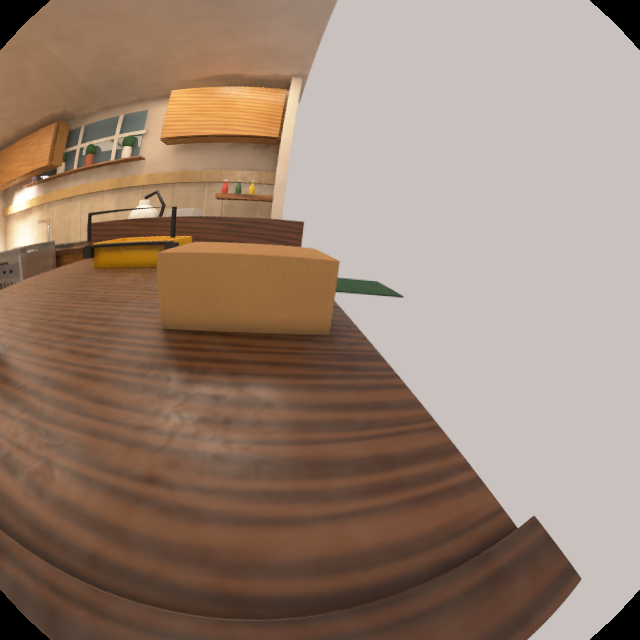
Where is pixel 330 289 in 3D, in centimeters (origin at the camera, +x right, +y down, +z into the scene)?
(2.0, -5.7, 47.0)

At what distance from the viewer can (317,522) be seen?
0.15 metres

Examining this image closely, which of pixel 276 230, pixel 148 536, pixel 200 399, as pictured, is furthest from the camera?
pixel 276 230

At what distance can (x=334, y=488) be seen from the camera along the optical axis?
18.6 centimetres

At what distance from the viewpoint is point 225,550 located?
0.381 feet

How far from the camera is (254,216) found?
251.4 centimetres

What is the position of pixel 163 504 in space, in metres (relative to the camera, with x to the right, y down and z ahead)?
(-0.126, 0.148, 0.136)

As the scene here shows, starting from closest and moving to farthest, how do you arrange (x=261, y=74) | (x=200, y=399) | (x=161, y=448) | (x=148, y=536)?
1. (x=148, y=536)
2. (x=161, y=448)
3. (x=200, y=399)
4. (x=261, y=74)

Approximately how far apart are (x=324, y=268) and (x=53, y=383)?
496mm

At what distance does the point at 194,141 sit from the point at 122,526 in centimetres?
290.1

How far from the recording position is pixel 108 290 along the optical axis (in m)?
0.61

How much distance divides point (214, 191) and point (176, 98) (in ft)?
3.84

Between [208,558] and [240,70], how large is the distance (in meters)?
2.97

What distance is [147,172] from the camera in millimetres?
2032

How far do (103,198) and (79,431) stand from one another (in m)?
3.35

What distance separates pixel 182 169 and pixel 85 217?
1.47 metres

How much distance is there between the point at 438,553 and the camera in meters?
0.12

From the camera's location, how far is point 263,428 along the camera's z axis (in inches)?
9.74

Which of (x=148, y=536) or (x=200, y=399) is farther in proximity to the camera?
(x=200, y=399)

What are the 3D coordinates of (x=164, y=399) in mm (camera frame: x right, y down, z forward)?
(-189, 96, 255)

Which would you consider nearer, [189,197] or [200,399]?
[200,399]

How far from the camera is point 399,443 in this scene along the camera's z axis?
0.802 ft

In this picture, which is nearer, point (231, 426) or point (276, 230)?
point (231, 426)
